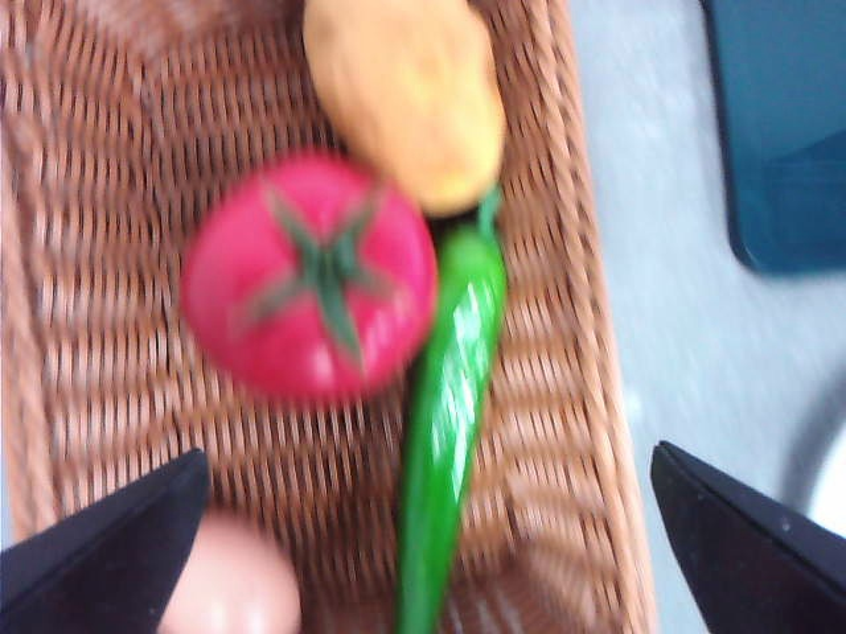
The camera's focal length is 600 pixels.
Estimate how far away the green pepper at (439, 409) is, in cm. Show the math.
Physical size ≈ 2.8 cm
Endpoints: (410, 404), (482, 417)
Size in the image = √((482 − 410)² + (417 − 404)²) = 73 px
Depth = focal length × physical size / size in the image = 600 × 2.8 / 73 = 23.0 cm
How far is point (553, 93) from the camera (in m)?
0.21
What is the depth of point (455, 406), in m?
0.23
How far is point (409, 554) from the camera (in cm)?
22.5
